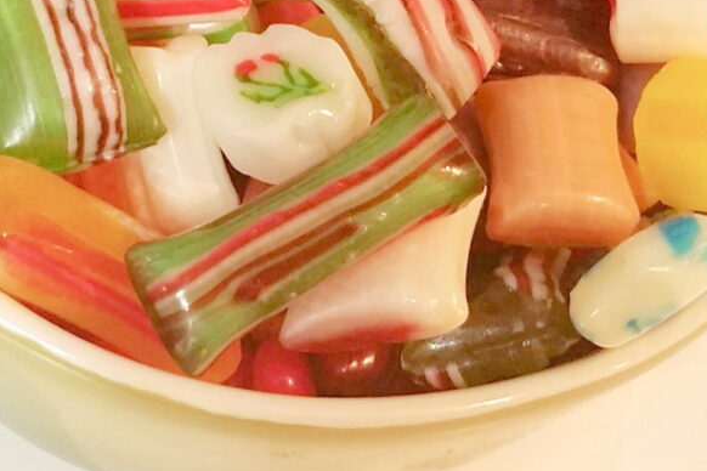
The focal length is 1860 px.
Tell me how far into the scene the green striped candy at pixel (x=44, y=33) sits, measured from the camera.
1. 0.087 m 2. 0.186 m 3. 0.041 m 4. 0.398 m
2.
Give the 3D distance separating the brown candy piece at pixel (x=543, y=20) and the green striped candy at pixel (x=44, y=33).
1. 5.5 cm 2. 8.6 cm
1.
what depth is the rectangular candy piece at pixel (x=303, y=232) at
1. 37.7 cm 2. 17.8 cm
2.
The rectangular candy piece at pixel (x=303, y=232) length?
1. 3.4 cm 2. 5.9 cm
1.
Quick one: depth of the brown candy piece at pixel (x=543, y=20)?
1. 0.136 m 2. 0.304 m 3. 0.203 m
3.
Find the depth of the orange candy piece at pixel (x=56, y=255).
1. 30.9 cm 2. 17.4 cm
2.
